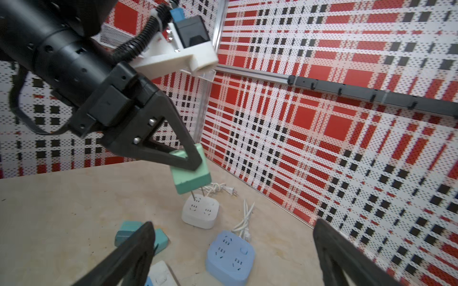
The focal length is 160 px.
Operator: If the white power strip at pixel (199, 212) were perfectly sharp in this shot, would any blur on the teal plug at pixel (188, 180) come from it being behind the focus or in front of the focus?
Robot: In front of the focus.
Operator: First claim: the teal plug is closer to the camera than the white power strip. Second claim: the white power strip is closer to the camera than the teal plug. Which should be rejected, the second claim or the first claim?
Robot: The second claim.
